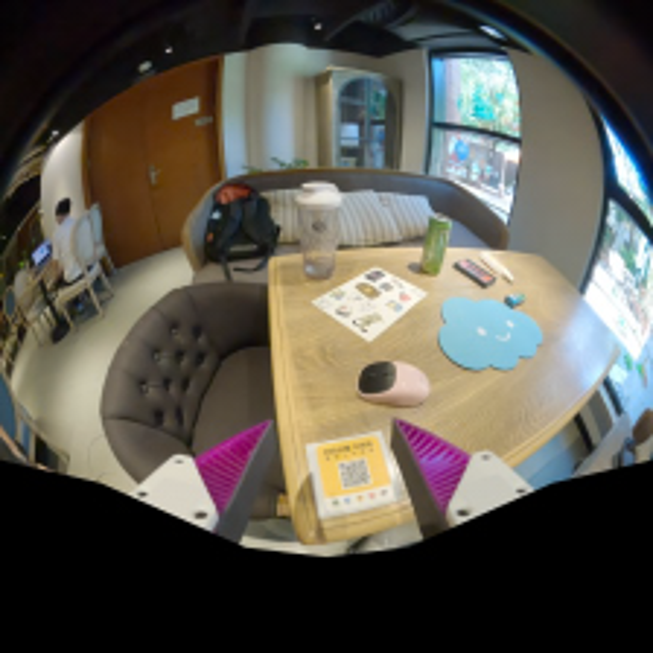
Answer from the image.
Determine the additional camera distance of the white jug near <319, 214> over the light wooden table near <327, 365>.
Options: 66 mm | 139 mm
66 mm

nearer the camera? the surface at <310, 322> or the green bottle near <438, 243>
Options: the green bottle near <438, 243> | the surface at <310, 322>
the surface at <310, 322>

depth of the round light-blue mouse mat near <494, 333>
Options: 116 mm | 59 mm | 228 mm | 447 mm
447 mm

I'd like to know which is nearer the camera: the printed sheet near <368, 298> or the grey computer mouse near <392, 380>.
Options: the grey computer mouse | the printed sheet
the grey computer mouse

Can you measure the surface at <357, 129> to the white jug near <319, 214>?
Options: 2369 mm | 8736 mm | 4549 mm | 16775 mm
2369 mm

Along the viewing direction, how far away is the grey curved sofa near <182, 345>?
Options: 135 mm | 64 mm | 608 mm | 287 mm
608 mm

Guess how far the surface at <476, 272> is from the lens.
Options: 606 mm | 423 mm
606 mm

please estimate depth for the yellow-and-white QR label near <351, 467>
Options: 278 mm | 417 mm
278 mm

